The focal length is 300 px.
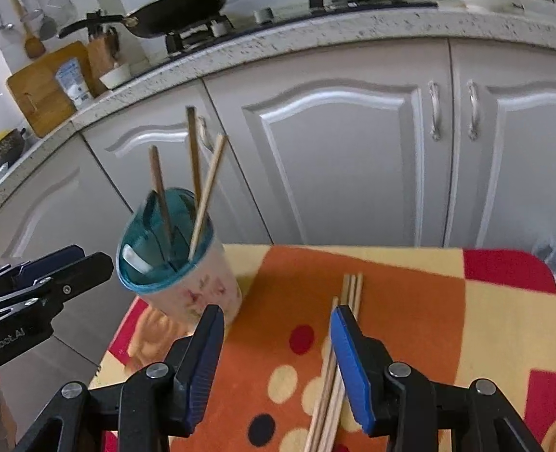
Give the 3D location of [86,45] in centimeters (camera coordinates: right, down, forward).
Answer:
(-77.0, -74.9, 85.4)

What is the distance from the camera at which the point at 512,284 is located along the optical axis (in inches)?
10.14

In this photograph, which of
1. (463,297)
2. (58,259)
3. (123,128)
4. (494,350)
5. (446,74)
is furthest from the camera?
(123,128)

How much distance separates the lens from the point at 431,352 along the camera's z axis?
245mm

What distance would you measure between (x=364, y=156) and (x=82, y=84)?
99.3 centimetres

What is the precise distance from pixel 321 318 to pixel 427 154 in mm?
376

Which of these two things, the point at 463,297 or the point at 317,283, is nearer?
the point at 463,297

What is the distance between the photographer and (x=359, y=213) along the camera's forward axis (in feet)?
2.118

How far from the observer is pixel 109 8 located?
80.4cm

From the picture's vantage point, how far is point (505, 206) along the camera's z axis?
0.504m

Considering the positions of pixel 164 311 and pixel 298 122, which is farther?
pixel 298 122

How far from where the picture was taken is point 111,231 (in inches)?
31.85

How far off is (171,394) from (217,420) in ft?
0.812

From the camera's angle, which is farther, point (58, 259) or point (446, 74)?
point (446, 74)

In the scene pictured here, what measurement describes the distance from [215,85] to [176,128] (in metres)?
0.150

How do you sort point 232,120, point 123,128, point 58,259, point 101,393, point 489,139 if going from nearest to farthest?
point 101,393, point 58,259, point 489,139, point 232,120, point 123,128

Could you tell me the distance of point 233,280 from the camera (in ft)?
1.119

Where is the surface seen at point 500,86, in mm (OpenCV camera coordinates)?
(372, -238, 351)

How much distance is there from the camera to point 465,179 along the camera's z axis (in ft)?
1.642

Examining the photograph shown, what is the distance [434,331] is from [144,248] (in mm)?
339

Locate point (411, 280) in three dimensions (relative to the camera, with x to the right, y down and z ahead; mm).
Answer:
(153, 61, 312)

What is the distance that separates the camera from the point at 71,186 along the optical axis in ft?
2.192

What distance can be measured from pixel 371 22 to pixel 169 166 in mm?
557
